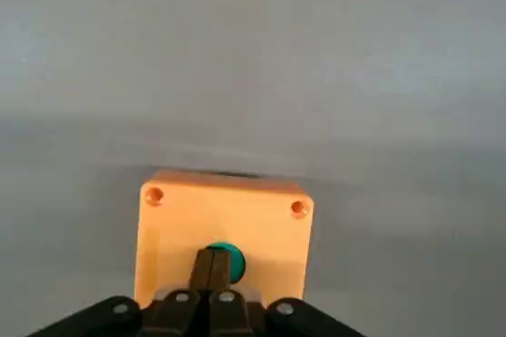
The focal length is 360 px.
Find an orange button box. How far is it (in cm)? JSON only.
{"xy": [224, 218], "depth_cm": 16.9}
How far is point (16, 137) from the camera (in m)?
0.23
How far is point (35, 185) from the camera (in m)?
0.23
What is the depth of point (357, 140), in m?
0.23
